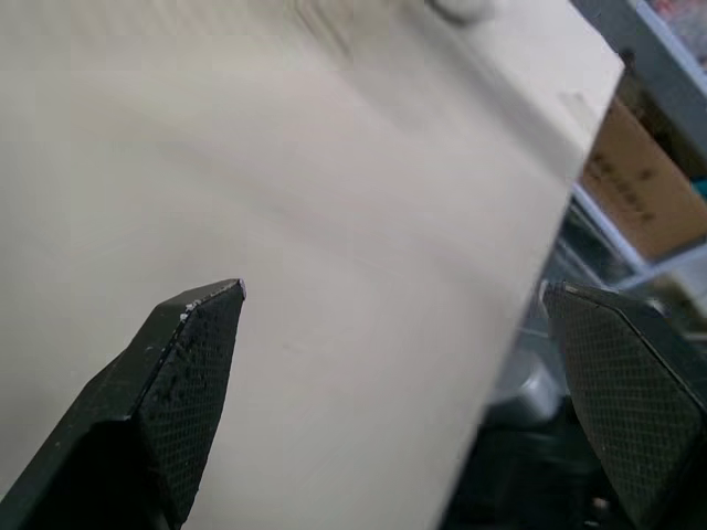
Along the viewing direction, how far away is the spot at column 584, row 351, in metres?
Around 0.083 metres
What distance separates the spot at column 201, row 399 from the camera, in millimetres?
Around 74 millimetres
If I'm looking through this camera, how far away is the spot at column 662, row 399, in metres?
Around 0.063 metres
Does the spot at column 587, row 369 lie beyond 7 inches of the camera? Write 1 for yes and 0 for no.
0
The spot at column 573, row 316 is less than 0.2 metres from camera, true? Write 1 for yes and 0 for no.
1
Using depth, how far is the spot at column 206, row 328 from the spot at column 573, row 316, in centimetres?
Around 7.2 centimetres
